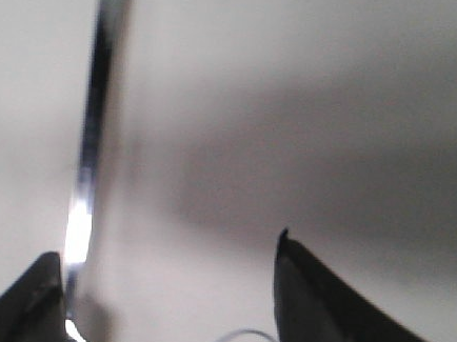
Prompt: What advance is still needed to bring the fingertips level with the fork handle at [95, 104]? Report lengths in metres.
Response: Approx. 0.063 meters.

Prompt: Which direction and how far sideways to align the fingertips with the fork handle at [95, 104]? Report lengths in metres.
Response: It's 0.024 meters left.

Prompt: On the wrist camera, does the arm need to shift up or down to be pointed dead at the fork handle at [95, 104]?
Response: That's a move up.

